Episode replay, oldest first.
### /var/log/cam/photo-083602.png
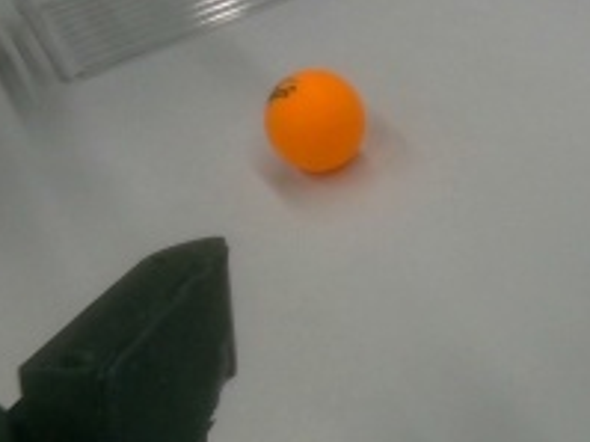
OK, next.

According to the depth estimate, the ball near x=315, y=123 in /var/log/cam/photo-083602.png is 24.8 cm from the camera.
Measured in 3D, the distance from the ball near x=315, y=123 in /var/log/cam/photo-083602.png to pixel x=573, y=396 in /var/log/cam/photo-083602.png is 13.4 cm.
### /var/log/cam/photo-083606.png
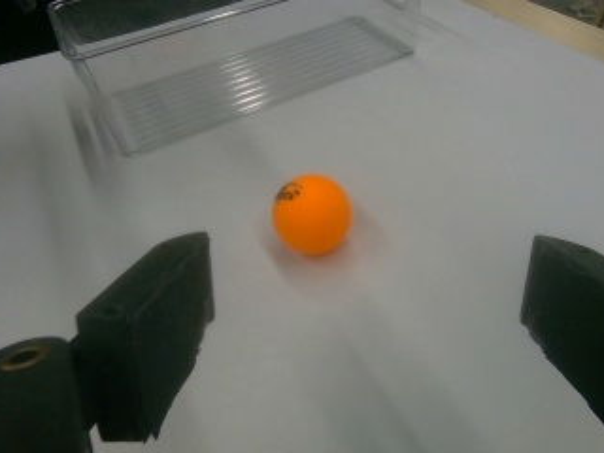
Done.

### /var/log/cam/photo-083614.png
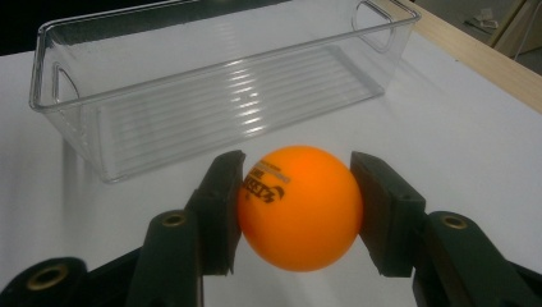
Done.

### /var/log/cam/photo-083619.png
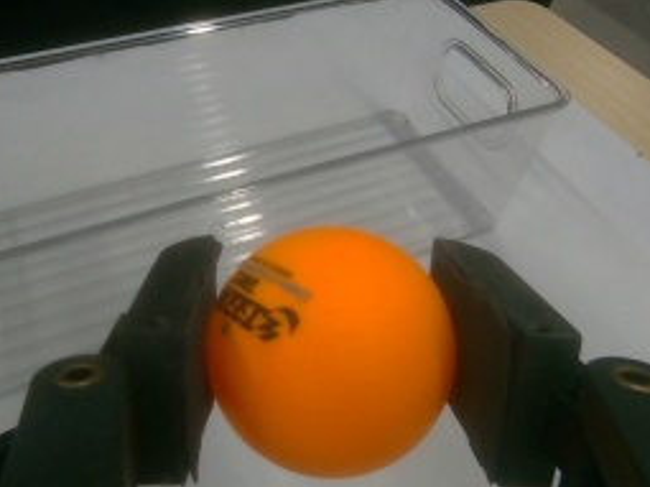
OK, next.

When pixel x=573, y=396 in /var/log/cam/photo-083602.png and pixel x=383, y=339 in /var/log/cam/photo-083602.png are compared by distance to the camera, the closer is pixel x=573, y=396 in /var/log/cam/photo-083602.png.
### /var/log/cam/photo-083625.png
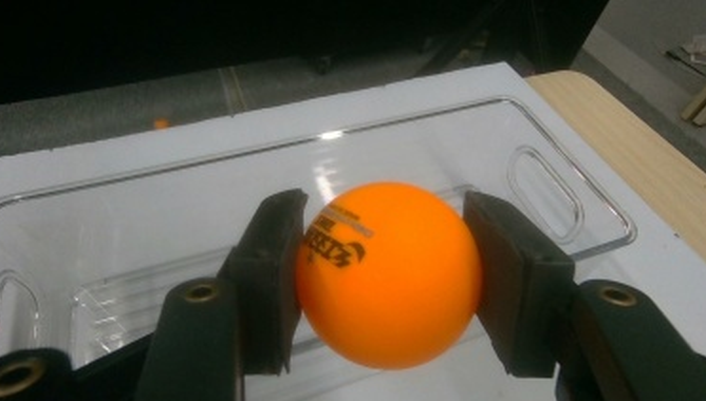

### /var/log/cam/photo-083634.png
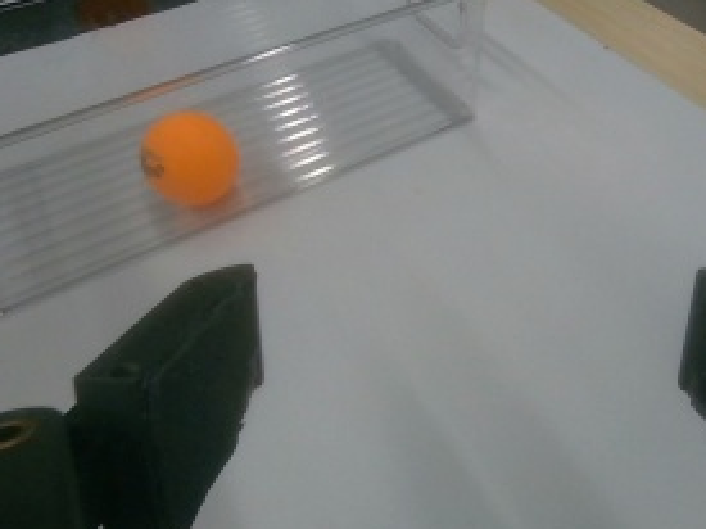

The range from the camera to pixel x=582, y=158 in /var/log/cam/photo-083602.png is 25.1 cm.
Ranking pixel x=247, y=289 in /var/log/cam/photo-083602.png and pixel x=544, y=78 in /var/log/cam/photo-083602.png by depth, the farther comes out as pixel x=544, y=78 in /var/log/cam/photo-083602.png.
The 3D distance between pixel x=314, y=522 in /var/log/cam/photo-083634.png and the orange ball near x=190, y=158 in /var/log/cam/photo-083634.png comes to 15.0 cm.
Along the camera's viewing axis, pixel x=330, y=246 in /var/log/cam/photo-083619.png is 7.3 cm out.
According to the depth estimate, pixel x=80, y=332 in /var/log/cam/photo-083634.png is 23.3 cm from the camera.
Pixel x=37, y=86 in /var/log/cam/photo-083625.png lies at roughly 105.7 cm from the camera.
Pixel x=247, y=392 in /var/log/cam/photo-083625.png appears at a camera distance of 19.4 cm.
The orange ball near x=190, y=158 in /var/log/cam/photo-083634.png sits 24.0 cm from the camera.
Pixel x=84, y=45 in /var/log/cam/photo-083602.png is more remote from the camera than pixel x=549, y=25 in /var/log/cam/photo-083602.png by 5.7 cm.
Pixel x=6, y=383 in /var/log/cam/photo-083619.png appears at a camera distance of 19.3 cm.
